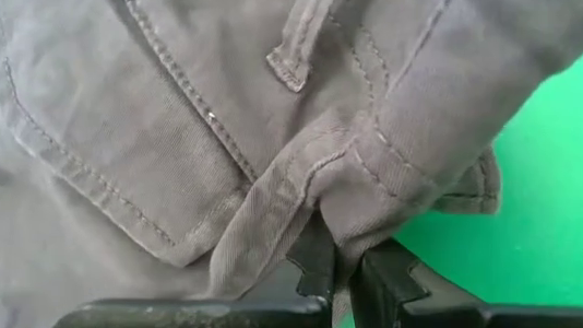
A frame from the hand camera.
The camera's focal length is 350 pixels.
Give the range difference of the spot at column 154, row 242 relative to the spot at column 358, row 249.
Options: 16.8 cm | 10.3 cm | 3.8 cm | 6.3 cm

3.8 cm

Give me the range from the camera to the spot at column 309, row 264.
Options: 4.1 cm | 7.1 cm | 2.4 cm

7.1 cm

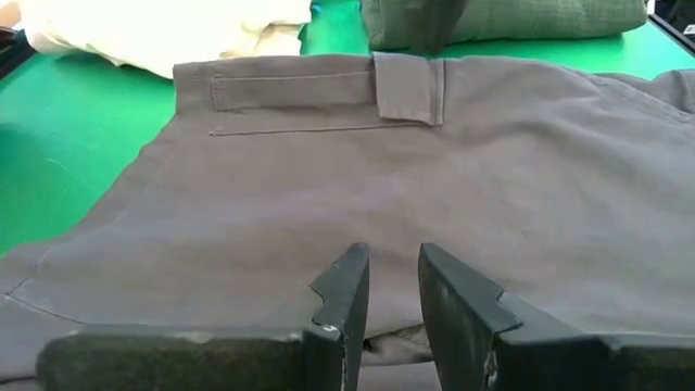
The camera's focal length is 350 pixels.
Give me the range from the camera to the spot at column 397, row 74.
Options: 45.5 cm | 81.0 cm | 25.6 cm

25.6 cm

